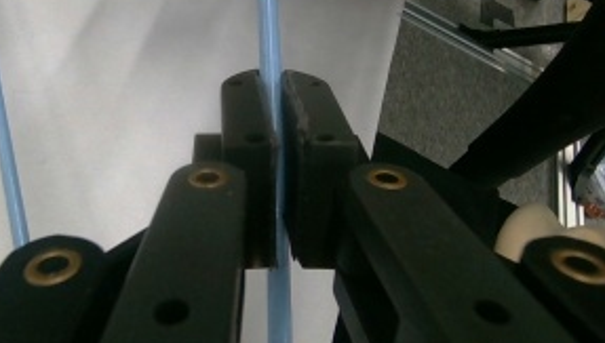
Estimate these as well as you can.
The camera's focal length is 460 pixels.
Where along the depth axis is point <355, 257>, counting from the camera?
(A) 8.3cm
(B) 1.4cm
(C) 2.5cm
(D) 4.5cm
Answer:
(A) 8.3cm
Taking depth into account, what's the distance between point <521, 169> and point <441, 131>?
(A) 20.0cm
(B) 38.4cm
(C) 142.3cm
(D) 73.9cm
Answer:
(D) 73.9cm
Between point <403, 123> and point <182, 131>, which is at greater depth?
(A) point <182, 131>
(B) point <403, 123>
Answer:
(B) point <403, 123>
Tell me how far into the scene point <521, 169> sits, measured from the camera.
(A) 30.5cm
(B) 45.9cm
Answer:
(B) 45.9cm
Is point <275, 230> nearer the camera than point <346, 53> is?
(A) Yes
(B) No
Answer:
(A) Yes
